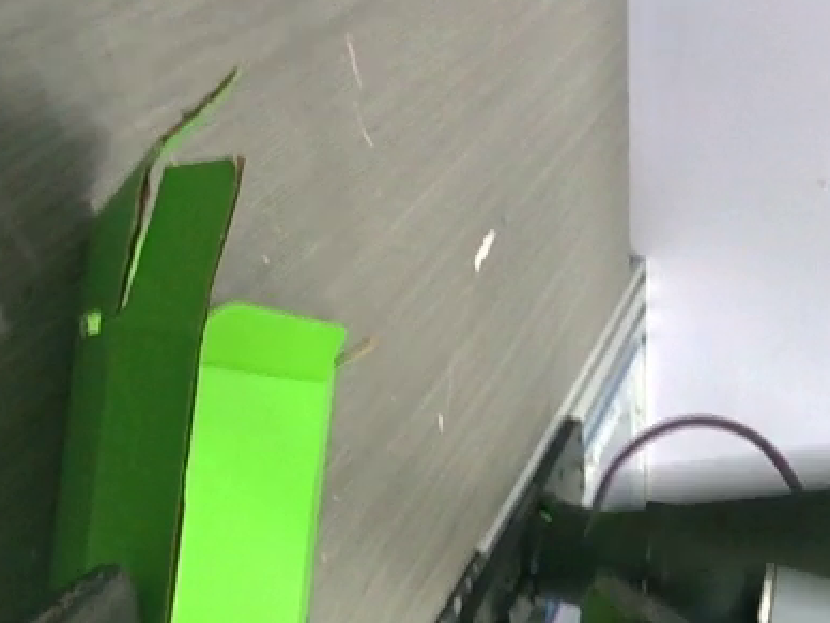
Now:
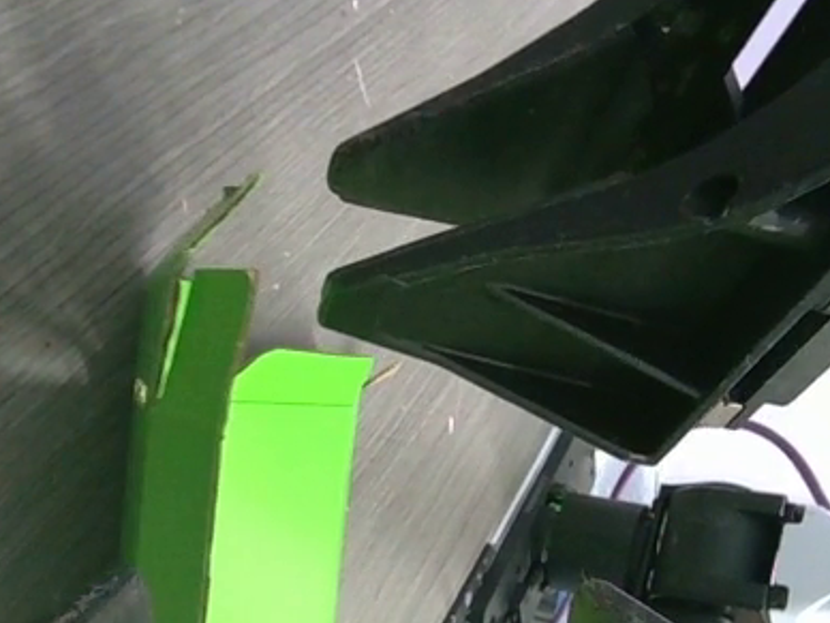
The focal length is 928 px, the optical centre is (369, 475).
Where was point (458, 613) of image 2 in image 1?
[447, 619]
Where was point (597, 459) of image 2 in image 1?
[587, 472]
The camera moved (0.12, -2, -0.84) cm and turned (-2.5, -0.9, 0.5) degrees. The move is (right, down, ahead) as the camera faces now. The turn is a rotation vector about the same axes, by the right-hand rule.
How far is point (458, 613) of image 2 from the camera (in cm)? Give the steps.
In image 1: (447, 619)
Lens distortion: small
Without the rotation = (447, 619) rotated by (2.5, 0.9, -0.5) degrees = (462, 577)
Parallax in y = 577 - 613 = -36 px
Pixels from centre = 577 - 475 = 102 px
Depth = (focal length * move down - pixels from centre * move ahead) / parallax = (928 * (-2) - 102 * (-0.84)) / (-36) = (-1856 - (-85.68)) / (-36) = -1770.32 / (-36) = 49.2 cm
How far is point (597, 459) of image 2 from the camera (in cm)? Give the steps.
In image 1: (587, 472)
Lens distortion: small
Without the rotation = (587, 472) rotated by (2.5, 0.9, -0.5) degrees = (602, 429)
Parallax in y = 429 - 459 = -30 px
Pixels from centre = 429 - 475 = -46 px
Depth = (focal length * move down - pixels from centre * move ahead) / parallax = (928 * (-2) - (-46) * (-0.84)) / (-30) = (-1856 - 38.64) / (-30) = -1894.64 / (-30) = 63.2 cm
